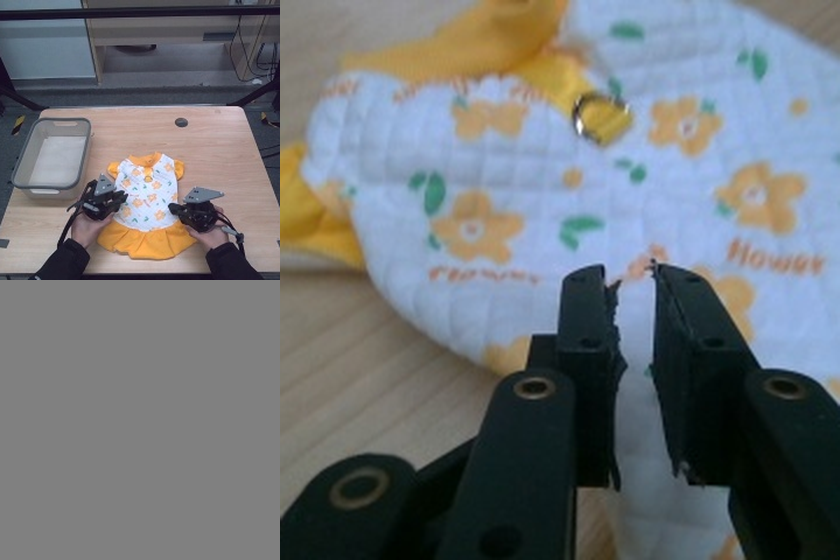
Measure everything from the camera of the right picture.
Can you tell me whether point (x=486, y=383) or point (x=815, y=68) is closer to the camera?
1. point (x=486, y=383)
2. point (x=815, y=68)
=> 1. point (x=486, y=383)
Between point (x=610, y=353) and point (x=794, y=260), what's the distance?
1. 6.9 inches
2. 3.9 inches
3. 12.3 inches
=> 2. 3.9 inches
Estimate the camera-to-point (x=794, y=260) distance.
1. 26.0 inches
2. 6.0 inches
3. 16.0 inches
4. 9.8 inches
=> 2. 6.0 inches
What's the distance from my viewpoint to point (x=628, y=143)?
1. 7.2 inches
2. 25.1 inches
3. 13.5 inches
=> 1. 7.2 inches
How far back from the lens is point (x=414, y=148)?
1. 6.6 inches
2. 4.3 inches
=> 1. 6.6 inches
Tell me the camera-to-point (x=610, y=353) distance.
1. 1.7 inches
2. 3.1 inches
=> 2. 3.1 inches
